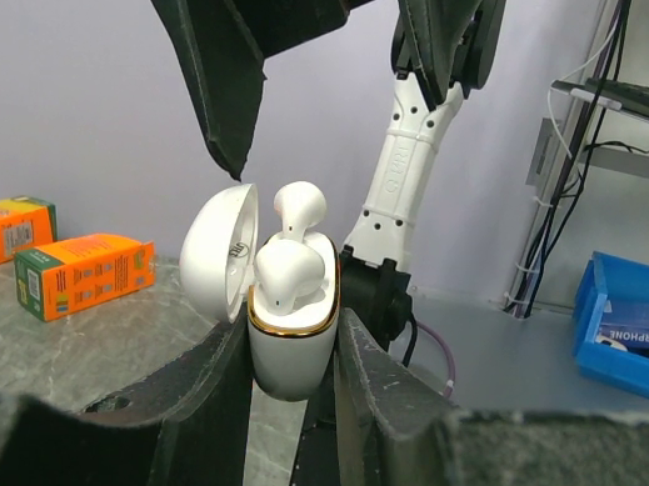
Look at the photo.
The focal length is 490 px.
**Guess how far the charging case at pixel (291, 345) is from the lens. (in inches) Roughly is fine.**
4in

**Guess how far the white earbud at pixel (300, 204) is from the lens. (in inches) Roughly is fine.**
5in

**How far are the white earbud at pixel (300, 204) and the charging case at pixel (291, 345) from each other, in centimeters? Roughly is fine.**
4cm

